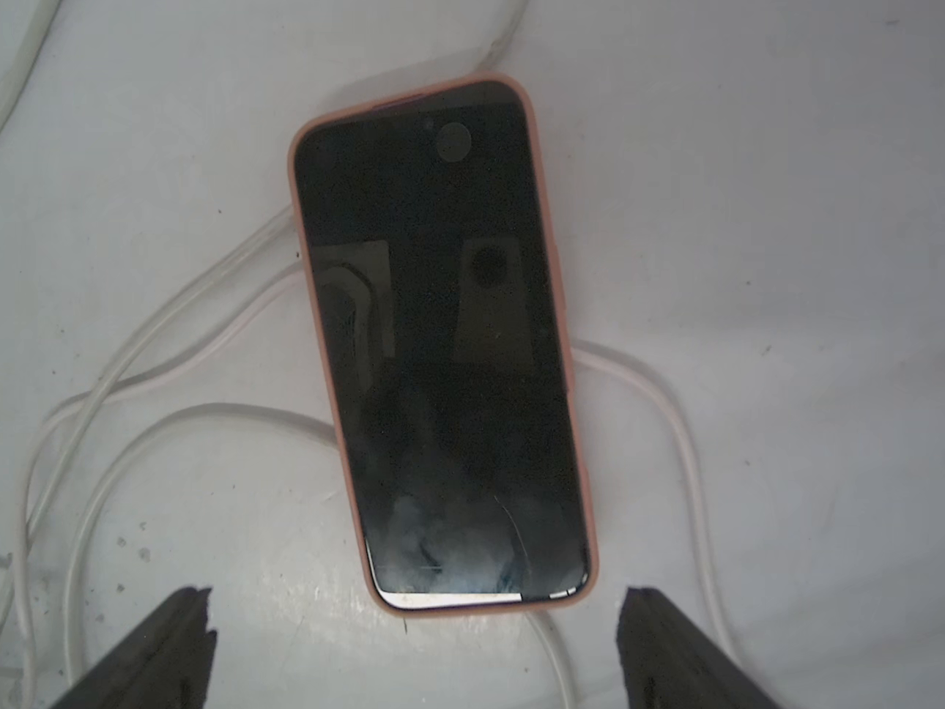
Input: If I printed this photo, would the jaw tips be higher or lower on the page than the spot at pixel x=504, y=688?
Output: higher
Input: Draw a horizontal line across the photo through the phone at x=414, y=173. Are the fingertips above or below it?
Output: below
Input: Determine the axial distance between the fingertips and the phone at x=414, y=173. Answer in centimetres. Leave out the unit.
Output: 8
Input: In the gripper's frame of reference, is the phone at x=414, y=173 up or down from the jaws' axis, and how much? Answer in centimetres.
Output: 6 up
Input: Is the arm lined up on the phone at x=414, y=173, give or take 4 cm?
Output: no
